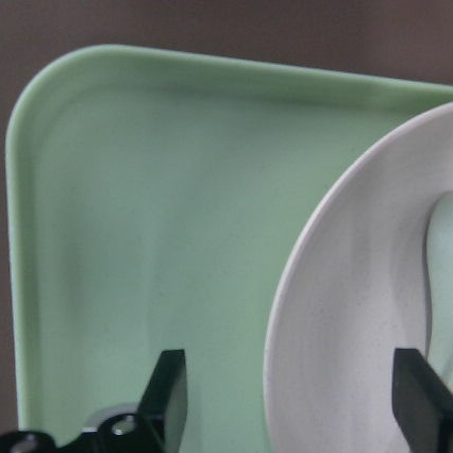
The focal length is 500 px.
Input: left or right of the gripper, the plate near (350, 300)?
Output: Right, judging by the image.
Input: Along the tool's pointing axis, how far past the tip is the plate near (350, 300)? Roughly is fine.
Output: About 6 centimeters along the axis.
